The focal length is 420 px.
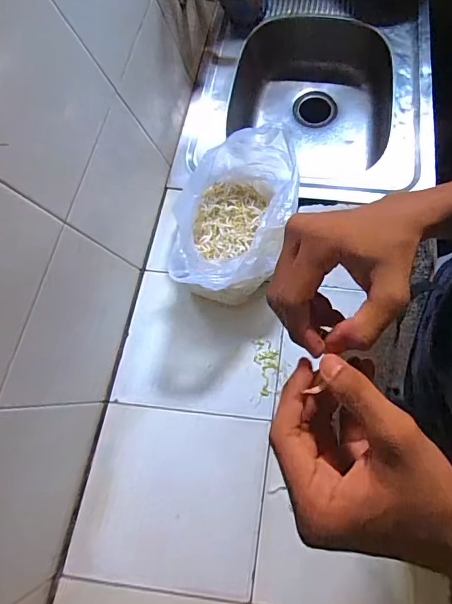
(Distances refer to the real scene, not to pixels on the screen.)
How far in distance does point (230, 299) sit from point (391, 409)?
489mm

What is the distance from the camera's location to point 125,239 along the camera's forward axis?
2.461ft

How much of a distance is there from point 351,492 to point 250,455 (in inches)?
18.12

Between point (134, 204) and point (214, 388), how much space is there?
0.323 meters

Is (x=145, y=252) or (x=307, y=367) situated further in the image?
(x=145, y=252)

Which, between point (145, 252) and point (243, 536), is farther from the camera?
point (145, 252)

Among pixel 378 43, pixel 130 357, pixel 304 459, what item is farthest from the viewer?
pixel 378 43

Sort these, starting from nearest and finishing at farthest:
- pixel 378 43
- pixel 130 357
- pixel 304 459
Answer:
pixel 304 459
pixel 130 357
pixel 378 43

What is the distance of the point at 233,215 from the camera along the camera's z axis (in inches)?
28.63

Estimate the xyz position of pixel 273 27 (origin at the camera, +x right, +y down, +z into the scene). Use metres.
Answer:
(0.099, -0.641, 0.868)

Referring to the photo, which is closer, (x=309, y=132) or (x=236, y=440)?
(x=236, y=440)

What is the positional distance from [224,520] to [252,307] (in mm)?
280

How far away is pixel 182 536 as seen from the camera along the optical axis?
0.715 meters

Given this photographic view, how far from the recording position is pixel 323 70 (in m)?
0.978

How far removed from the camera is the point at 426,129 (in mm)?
777

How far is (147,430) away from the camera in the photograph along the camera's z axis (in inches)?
29.27

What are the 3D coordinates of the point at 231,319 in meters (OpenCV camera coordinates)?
(0.014, 0.017, 0.739)

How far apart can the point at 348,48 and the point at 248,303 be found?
696mm

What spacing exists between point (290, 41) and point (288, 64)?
0.071m

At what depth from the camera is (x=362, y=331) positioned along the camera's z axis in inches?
11.07

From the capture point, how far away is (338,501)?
267 millimetres

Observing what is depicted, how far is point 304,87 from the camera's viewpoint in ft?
3.247

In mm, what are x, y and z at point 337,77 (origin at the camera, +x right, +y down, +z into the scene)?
(290, -593, 997)
